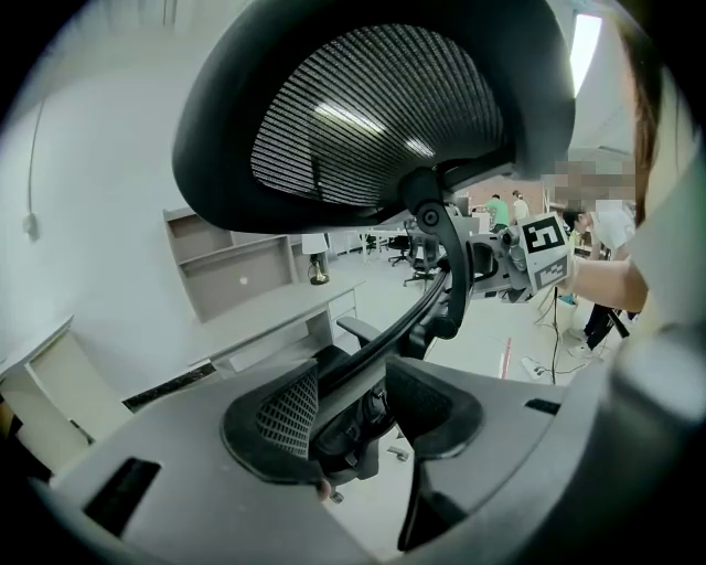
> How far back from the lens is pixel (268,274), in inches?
Looks like 40.4 in.
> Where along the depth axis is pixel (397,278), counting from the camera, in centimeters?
280.4 cm or so.
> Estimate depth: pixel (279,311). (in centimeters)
79.3 cm, roughly.
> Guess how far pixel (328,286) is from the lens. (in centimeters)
Somewhere near 103.7 cm.
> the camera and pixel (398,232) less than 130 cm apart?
No
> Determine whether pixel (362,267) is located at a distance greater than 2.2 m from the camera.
Yes
